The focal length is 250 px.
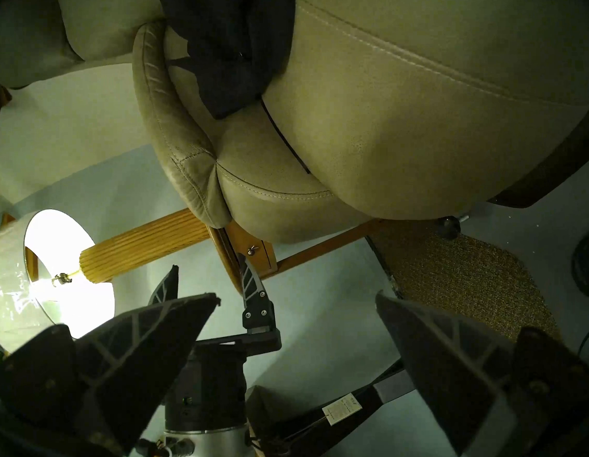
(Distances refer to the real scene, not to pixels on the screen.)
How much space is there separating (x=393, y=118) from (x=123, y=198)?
56.86 inches

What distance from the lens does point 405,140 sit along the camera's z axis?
0.17m

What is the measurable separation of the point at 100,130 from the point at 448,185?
1564 millimetres

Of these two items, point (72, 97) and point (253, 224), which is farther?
point (72, 97)

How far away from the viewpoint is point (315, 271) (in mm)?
1142

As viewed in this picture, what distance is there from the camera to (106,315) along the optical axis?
828 mm

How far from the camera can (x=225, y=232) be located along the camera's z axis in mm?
615

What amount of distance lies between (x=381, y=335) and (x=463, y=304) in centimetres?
38.9

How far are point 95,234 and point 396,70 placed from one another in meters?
1.47

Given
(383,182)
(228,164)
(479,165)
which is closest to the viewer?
(479,165)

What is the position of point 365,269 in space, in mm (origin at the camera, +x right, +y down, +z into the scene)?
(333, 190, 1165)

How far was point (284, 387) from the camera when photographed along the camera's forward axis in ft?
3.13

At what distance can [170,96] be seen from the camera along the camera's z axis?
1.076 feet

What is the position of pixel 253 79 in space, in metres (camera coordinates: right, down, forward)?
(-0.039, -0.141, 0.230)

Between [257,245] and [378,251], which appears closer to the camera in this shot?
[257,245]

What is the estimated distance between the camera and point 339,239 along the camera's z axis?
0.83m

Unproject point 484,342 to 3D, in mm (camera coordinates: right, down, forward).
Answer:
(56, 33, 65)

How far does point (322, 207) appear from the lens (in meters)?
0.30

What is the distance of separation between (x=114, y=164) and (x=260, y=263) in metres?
1.21

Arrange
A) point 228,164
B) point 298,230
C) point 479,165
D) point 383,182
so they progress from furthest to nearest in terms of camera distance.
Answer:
point 298,230, point 228,164, point 383,182, point 479,165

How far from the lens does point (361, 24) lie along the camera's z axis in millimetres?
126

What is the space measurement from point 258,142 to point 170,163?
0.348ft

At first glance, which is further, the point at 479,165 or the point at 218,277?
the point at 218,277
